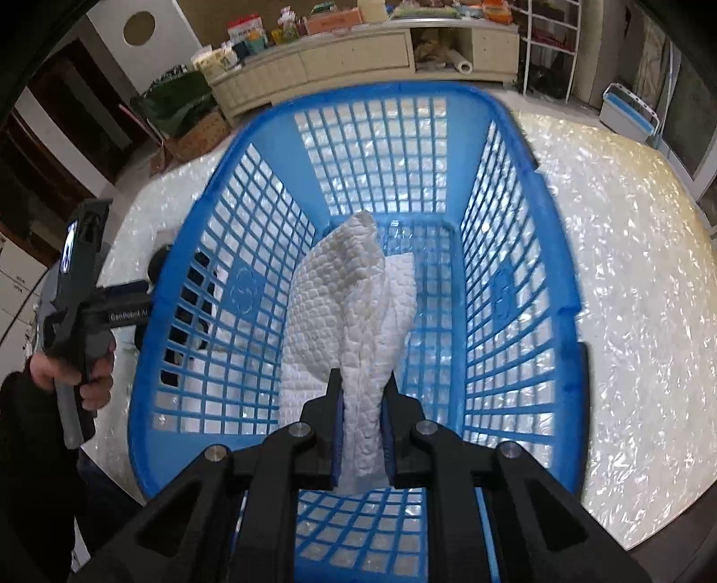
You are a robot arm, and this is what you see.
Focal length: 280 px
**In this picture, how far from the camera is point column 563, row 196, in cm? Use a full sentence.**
The camera sees point column 563, row 196 at a depth of 22.8cm.

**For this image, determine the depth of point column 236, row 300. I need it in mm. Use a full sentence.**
The range from the camera to point column 236, row 300 is 161mm.

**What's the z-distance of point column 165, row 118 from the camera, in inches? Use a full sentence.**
The camera sees point column 165, row 118 at a depth of 33.5in.

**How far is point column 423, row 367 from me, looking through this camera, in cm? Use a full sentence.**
From the lens, point column 423, row 367 is about 20.0cm away.

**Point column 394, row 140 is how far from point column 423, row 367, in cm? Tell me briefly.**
Straight-line distance, point column 423, row 367 to point column 394, row 140: 17.2cm.

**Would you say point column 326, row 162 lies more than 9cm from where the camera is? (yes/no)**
yes

